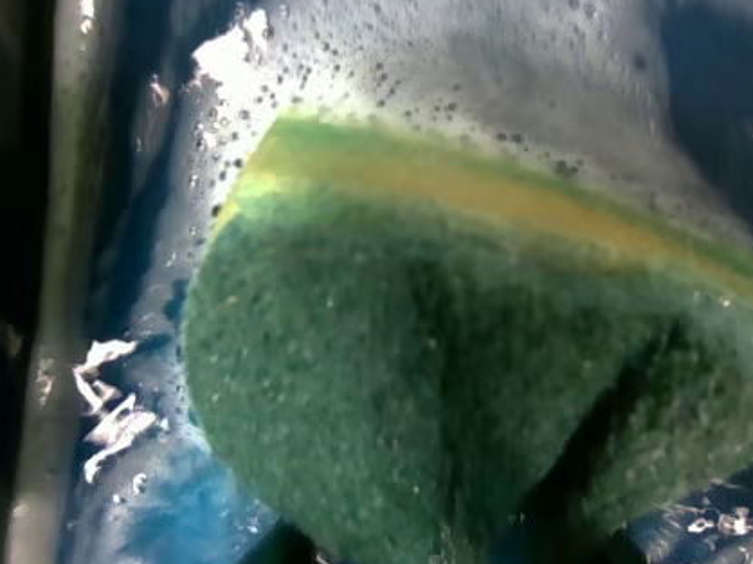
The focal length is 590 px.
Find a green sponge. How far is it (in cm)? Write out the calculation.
Position in the image: (467, 336)
Edge pixels: (192, 290), (700, 485)
Apparent span = √((700 - 192)² + (485 - 290)²) = 544 px
Real span ≈ 6.4 cm
Depth = focal length · real span / apparent span = 590 · 6.4 / 544 = 6.9 cm
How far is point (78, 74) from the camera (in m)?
0.07
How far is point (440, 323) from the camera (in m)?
0.06
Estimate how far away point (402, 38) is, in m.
0.07
